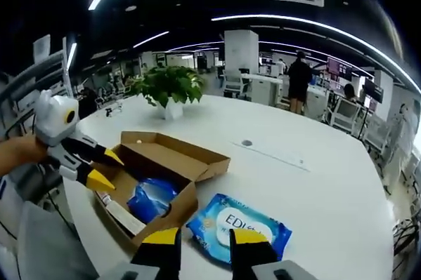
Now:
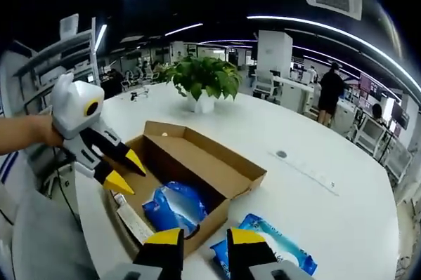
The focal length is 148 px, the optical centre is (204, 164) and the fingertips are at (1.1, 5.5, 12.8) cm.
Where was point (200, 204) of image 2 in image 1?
[173, 192]
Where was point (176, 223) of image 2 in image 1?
[155, 208]
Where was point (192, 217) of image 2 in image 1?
[167, 201]
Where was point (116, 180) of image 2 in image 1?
[97, 176]
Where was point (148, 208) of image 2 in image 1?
[131, 202]
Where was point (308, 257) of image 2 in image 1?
[280, 225]
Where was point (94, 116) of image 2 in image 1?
[72, 124]
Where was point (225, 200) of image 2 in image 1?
[190, 182]
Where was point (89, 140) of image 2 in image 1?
[70, 148]
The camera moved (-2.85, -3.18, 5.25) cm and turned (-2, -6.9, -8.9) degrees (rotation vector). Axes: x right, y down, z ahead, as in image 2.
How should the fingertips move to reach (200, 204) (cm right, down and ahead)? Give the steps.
In image 1: (173, 192)
Lens distortion: too large to triangulate
Depth ≈ 25.1 cm
Right of the camera ≈ -0.7 cm
Down from the camera ≈ 7.1 cm
From the fingertips = (right, down, depth) − fingertips = (-0.7, 7.1, 25.1) − (1.1, 5.5, 12.8) = (-1.8, 1.6, 12.3) cm
Between the fingers? no
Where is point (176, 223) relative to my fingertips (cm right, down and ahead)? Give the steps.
In image 1: (155, 208)
Lens distortion: small
With the camera's turn undone = (155, 208) rotated by (2, 6.9, 8.9) degrees = (169, 195)
Parallax in y = 195 − 223 = -28 px
Pixels from centre = 195 − 164 = 31 px
Depth = (focal length × move down − pixels from centre × move ahead) ÷ parallax = (148 × (-3.18) − 31 × 5.25) ÷ (-28) = (-470.64 − 162.75) ÷ (-28) = -633.39 ÷ (-28) = 22.6 cm
Right of the camera ≈ -4.5 cm
Down from the camera ≈ 9.7 cm
From the fingertips = (right, down, depth) − fingertips = (-4.5, 9.7, 22.6) − (1.1, 5.5, 12.8) = (-5.6, 4.2, 9.8) cm
Between the fingers? no
